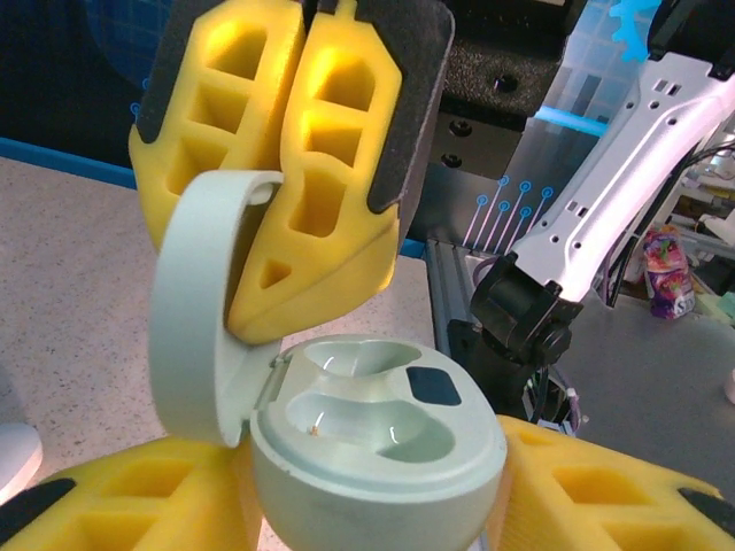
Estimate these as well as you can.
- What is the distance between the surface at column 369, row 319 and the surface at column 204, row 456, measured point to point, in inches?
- 18.1 in.
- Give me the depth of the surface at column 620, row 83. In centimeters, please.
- 59.8 cm.
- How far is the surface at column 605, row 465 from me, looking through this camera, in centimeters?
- 6.5 cm.
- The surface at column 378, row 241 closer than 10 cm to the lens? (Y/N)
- Y.
